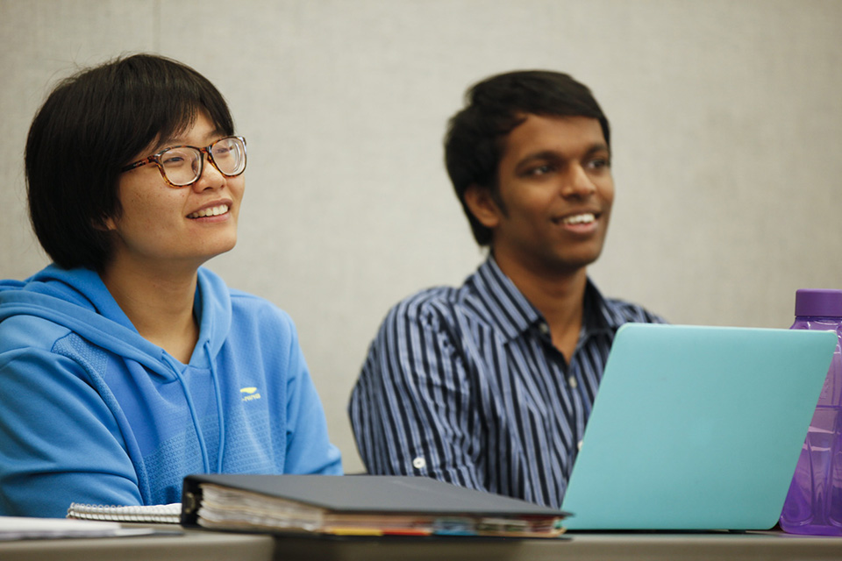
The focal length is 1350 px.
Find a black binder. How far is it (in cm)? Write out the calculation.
Position in the image: (360, 506)
Edge pixels: (184, 498), (566, 514)
Size in the image = √((566 - 184)² + (514 - 498)²) = 382 px
True size ≈ 31.5 cm
Distance = focal length · true size / size in the image = 1350 · 31.5 / 382 = 111.3 cm
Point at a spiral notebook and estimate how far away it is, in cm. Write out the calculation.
Position in the image: (127, 513)
Edge pixels: (67, 512), (180, 514)
Size in the image = √((180 - 67)² + (514 - 512)²) = 113 px
True size ≈ 10.0 cm
Distance = focal length · true size / size in the image = 1350 · 10.0 / 113 = 119.5 cm
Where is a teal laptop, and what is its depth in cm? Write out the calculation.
Position in the image: (695, 429)
Edge pixels: (567, 510), (835, 339)
Size in the image = √((835 - 567)² + (510 - 339)²) = 318 px
True size ≈ 29.9 cm
Distance = focal length · true size / size in the image = 1350 · 29.9 / 318 = 126.9 cm
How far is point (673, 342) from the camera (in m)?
1.250
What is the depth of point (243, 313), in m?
1.823
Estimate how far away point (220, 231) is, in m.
1.659
